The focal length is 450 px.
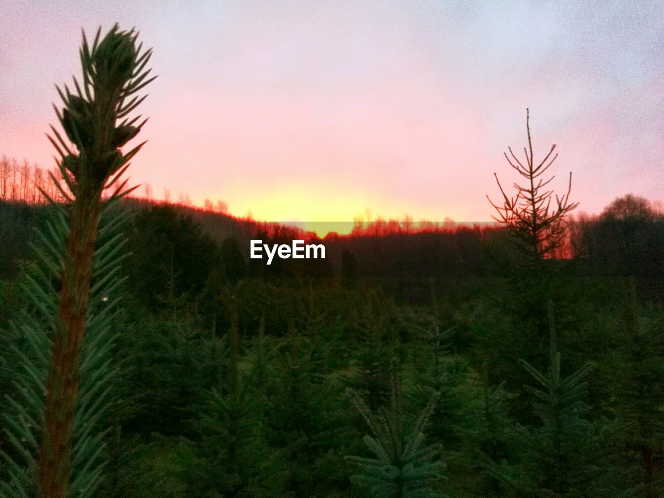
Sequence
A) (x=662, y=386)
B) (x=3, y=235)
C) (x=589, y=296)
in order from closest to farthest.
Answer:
1. (x=662, y=386)
2. (x=589, y=296)
3. (x=3, y=235)

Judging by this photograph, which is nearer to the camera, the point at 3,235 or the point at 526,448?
the point at 526,448

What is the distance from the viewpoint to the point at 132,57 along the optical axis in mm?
565

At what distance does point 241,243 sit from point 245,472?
4343 centimetres

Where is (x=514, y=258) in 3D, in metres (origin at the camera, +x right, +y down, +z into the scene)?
(2.84, 0.14, 7.07)

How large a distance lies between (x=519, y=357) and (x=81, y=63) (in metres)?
6.68

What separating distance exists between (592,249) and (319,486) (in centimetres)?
565

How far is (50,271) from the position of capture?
539 mm

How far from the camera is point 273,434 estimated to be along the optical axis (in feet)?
22.9

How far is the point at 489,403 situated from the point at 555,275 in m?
2.46

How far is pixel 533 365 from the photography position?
639 centimetres

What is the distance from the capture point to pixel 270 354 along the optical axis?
925 centimetres

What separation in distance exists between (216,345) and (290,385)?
149 inches

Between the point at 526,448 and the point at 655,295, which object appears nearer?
the point at 526,448

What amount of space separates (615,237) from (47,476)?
124ft

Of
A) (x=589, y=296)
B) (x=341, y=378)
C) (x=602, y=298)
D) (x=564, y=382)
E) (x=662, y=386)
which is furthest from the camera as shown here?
(x=341, y=378)

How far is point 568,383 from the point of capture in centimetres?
354

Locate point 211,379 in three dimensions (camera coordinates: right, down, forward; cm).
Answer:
(-286, 311, 1082)

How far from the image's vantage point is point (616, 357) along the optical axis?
7055 mm

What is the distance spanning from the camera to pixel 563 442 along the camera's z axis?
3.34 metres

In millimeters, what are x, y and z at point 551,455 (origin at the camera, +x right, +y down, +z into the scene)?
(1629, 1533, 3373)

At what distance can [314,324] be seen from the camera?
11320mm
